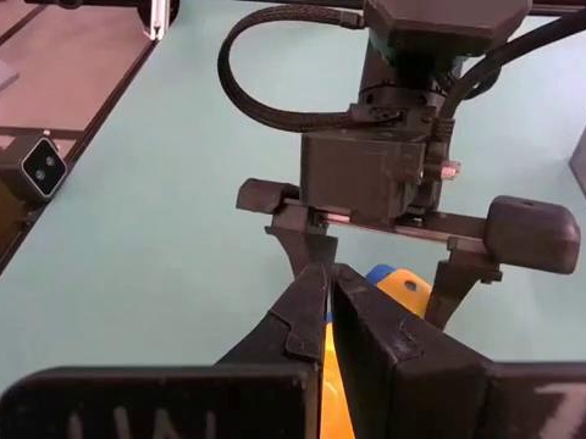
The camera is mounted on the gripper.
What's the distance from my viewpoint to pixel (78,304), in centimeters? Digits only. 30.8
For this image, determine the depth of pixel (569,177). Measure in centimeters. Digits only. 38.5
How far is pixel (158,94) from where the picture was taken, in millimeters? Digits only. 487
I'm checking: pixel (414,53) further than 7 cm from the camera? Yes.
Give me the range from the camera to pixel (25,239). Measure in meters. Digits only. 0.346
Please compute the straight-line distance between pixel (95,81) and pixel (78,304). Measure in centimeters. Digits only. 192.9
